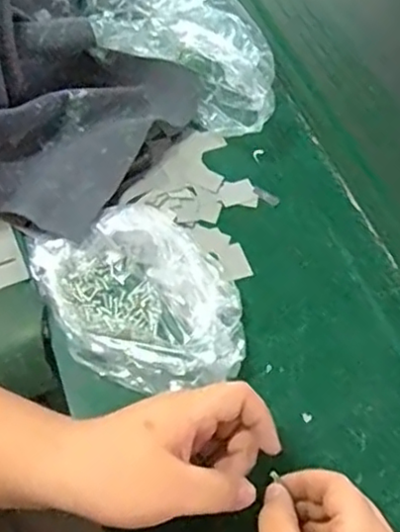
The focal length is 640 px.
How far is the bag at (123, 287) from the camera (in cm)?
48.1
